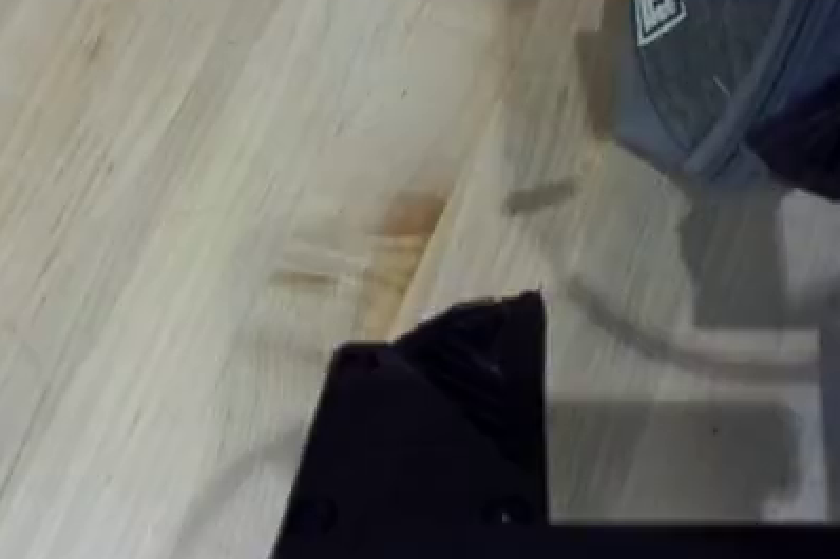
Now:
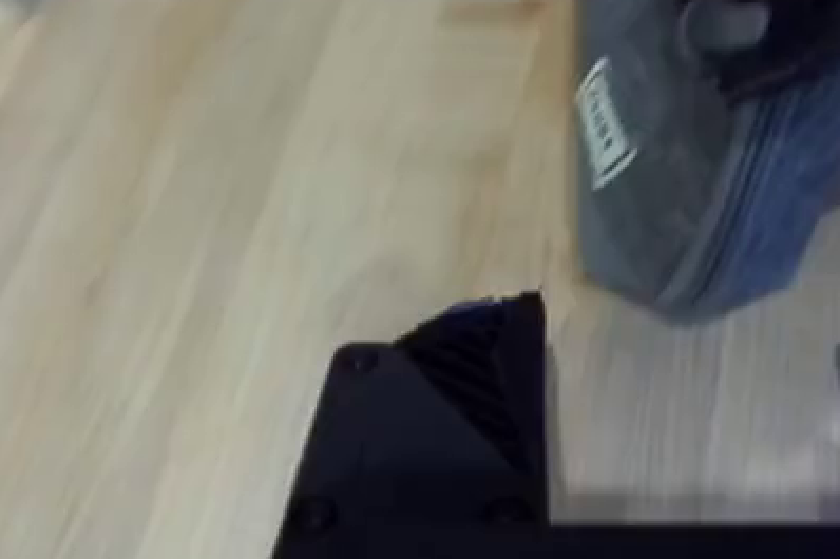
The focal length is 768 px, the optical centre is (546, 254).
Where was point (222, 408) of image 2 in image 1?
[206, 195]
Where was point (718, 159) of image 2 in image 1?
[770, 23]
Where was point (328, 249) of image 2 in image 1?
[337, 58]
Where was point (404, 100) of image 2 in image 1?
out of view
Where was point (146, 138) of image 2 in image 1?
out of view
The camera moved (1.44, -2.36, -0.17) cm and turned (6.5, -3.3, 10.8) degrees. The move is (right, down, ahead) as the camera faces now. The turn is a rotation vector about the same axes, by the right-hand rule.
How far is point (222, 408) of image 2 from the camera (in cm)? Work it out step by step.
Same point in image 1: (206, 195)
Lens distortion: small
Without the rotation = (206, 195) rotated by (-6.5, 3.3, -10.8) degrees = (260, 341)
Shift in y = 341 - 408 = -67 px
Pixels from centre = 341 - 254 = 87 px
Depth = (focal length * move down - pixels from centre * move ahead) / shift = (768 * (-2.36) - 87 * (-0.17)) / (-67) = (-1812.48 - (-14.79)) / (-67) = -1797.69 / (-67) = 26.8 cm
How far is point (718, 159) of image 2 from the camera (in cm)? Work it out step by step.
Same point in image 1: (770, 23)
Lens distortion: small
Without the rotation = (770, 23) rotated by (-6.5, 3.3, -10.8) degrees = (772, 71)
Shift in y = 71 - 159 = -88 px
Pixels from centre = 71 - 254 = -183 px
Depth = (focal length * move down - pixels from centre * move ahead) / shift = (768 * (-2.36) - (-183) * (-0.17)) / (-88) = (-1812.48 - 31.11) / (-88) = -1843.59 / (-88) = 20.9 cm
